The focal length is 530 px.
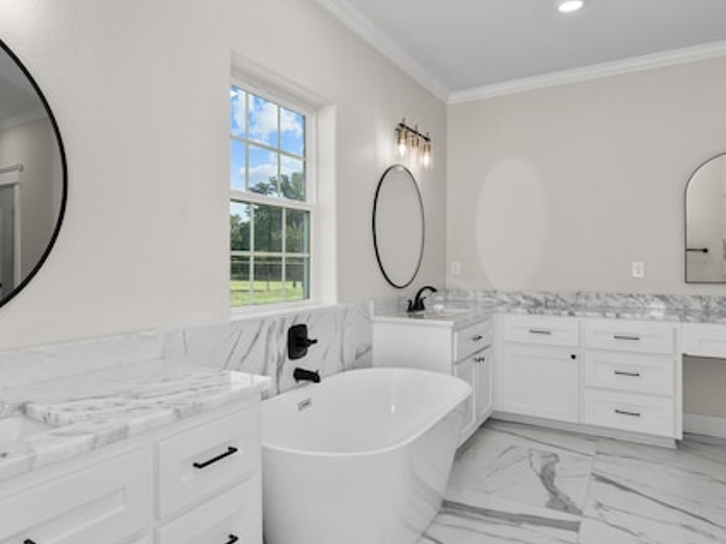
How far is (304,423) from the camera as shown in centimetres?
253

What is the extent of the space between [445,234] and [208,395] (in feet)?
11.9

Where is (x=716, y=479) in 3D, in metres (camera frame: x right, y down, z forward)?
(1.95, 1.16, 3.19)

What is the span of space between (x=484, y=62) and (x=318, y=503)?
3424 mm

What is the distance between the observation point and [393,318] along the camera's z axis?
3.41m

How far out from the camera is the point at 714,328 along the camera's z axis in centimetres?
351

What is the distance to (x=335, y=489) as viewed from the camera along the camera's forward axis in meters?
1.84

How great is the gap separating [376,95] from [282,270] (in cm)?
143

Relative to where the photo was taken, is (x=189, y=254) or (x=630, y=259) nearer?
(x=189, y=254)

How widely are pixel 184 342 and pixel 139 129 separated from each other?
81cm

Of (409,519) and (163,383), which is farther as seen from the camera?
(409,519)

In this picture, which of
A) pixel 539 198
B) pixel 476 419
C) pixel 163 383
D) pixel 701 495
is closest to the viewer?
pixel 163 383

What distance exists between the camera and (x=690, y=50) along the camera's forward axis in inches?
157

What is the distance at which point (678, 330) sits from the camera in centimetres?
358

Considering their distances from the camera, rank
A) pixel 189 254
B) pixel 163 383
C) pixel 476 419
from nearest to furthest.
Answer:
pixel 163 383 → pixel 189 254 → pixel 476 419

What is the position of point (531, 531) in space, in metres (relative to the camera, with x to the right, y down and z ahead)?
(0.75, 1.18, 2.50)

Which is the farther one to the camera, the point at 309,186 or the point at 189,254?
the point at 309,186

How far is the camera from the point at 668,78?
4102 mm

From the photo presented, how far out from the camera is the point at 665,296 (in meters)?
4.11

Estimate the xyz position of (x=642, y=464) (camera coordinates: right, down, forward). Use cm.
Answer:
(165, 115, 337)

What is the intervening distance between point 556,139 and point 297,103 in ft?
7.98

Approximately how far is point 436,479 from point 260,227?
4.82ft

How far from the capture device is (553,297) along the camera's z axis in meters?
4.44
